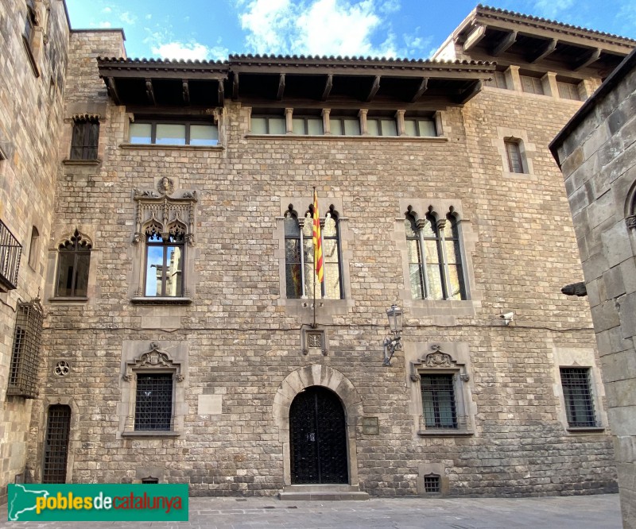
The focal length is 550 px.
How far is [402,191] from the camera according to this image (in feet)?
48.4

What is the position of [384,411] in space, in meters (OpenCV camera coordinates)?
(1.56, 3.44, 12.91)

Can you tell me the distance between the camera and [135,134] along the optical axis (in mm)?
14820

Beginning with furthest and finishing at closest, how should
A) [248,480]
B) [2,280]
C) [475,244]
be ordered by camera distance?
[475,244] > [248,480] > [2,280]

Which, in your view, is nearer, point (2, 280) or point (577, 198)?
point (577, 198)

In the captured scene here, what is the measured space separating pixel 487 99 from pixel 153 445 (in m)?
12.9

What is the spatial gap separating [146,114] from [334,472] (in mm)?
10398

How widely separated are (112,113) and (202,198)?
3469mm

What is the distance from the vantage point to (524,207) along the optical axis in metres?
15.1

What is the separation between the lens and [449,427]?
13211 millimetres

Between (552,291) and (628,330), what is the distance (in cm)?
789

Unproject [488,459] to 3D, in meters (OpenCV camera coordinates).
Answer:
(3.99, 4.56, 12.85)

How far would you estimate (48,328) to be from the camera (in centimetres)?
1284

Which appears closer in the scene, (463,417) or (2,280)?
(2,280)

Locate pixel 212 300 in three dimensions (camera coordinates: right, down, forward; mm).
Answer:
(-2557, 878, 13344)

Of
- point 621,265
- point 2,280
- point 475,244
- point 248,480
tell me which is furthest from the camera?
point 475,244

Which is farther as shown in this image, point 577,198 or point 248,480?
point 248,480

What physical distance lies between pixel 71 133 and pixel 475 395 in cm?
1234

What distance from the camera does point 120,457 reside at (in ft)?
39.6

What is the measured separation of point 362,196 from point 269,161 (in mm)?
2668

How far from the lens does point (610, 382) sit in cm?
715

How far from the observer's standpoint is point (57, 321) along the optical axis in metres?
12.9

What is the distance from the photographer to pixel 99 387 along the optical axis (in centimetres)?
1252
